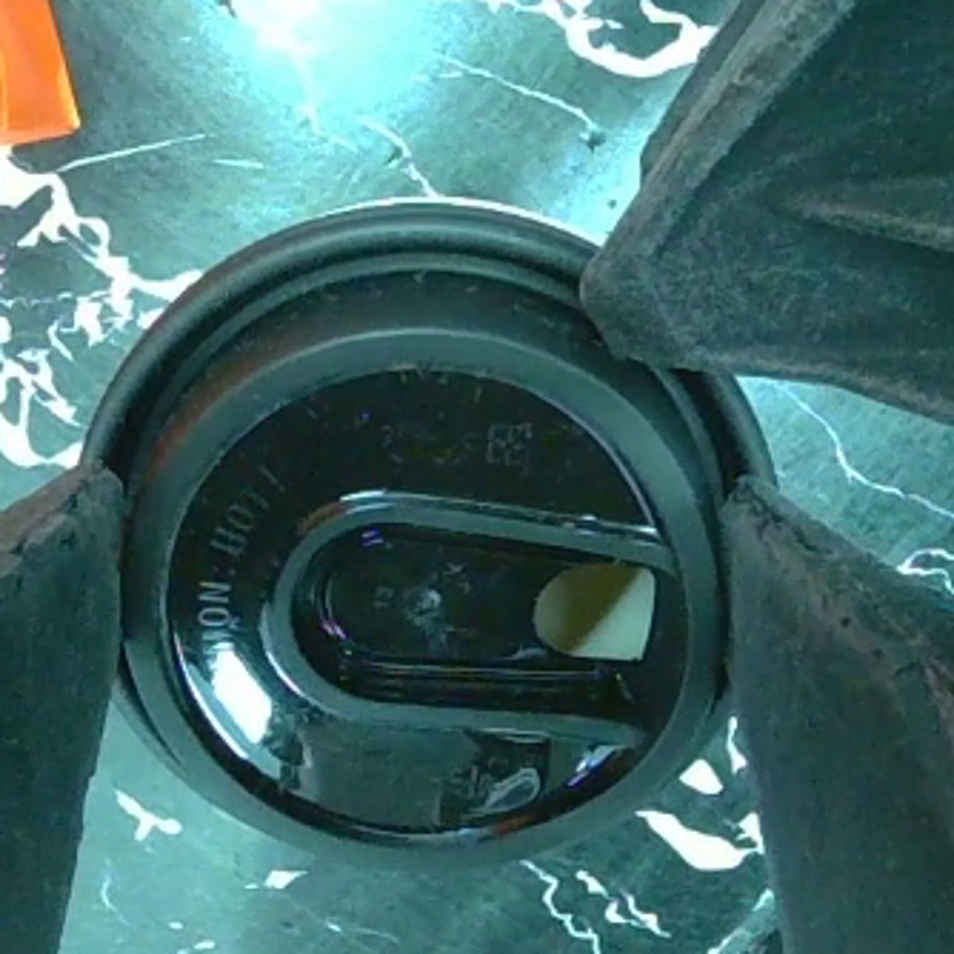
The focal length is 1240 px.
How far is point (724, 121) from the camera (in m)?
0.102
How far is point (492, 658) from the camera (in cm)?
14.4
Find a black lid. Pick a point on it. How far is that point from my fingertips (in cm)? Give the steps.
Where the fingertips would meet: pixel (420, 493), depth ≈ 14.9 cm
Black lid: pixel (424, 484), depth ≈ 13.8 cm
Forward = object depth - fingertip depth = 13.8 - 14.9 = -1.1 cm
Right of the fingertips ≈ 0.1 cm
Down from the fingertips ≈ -0.2 cm
Distance = √(forward² + right² + down²) = √((-1.1)² + 0.1² + (-0.2)²) = 1.1 cm
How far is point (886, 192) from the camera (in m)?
0.102
